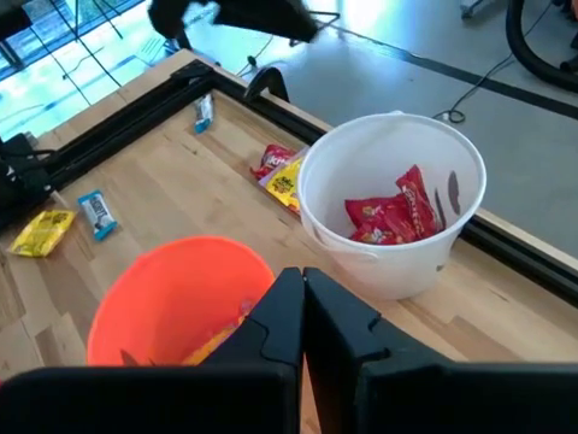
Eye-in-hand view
**Looking at this photo, what's the depth of the surface at column 0, row 57? Reply in plain English.**
Estimated at 299 centimeters.

**From where this photo was taken, how far away is the surface at column 354, row 163? Reply in plain English.**
39 centimeters from the camera.

**Which object has the greater depth, the surface at column 145, row 62 or the surface at column 509, row 218? Reply in plain English.**
The surface at column 145, row 62 is more distant.

**the depth at the surface at column 459, row 39? Reply in plain English.**
Roughly 208 centimeters from the viewpoint.

**Please compute the straight-line distance between the surface at column 459, row 39 and the surface at column 0, row 57. Reply in plain English.**
Just about 336 centimeters.

**Please compare the surface at column 515, row 201 and the surface at column 236, row 35 and say which is nearer to the camera. Reply in plain English.**
The surface at column 515, row 201 is closest.

